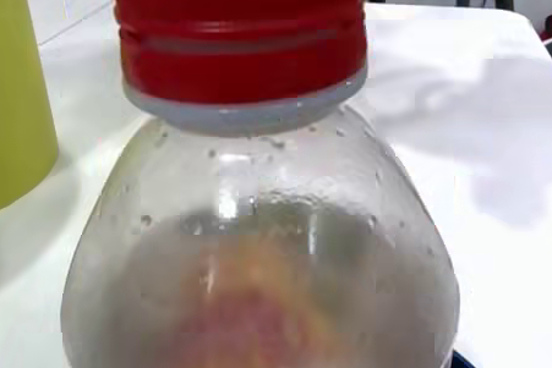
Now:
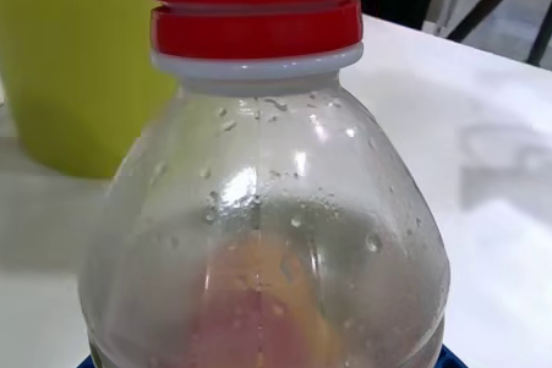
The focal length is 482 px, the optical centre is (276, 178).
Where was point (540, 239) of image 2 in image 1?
[442, 178]
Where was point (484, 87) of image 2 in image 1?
[381, 38]
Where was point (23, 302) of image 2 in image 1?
out of view
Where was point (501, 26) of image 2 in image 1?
out of view
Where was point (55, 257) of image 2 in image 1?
out of view
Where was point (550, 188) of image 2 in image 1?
[453, 123]
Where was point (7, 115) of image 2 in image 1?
out of view
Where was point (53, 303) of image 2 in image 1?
out of view
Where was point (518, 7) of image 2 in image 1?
out of view
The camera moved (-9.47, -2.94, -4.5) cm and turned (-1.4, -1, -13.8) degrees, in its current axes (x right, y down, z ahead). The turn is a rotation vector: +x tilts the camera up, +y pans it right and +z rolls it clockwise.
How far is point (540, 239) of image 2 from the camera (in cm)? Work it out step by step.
Same point in image 1: (442, 178)
Lens distortion: small
With the camera's turn undone = (442, 178) rotated by (1.4, 1, 13.8) degrees = (448, 207)
Parallax in x = 448 - 540 = -92 px
Pixels from centre = 448 - 276 = 172 px
Depth = (focal length * move right - pixels from centre * move ahead) / parallax = (482 * (-9.47) - 172 * (-4.5)) / (-92) = (-4564.54 - (-774)) / (-92) = -3790.54 / (-92) = 41.2 cm
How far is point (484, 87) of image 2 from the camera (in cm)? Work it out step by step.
Same point in image 1: (381, 38)
Lens distortion: small
With the camera's turn undone = (381, 38) rotated by (1.4, 1, 13.8) degrees = (423, 55)
Parallax in x = 423 - 484 = -61 px
Pixels from centre = 423 - 276 = 147 px
Depth = (focal length * move right - pixels from centre * move ahead) / parallax = (482 * (-9.47) - 147 * (-4.5)) / (-61) = (-4564.54 - (-661.5)) / (-61) = -3903.04 / (-61) = 64.0 cm
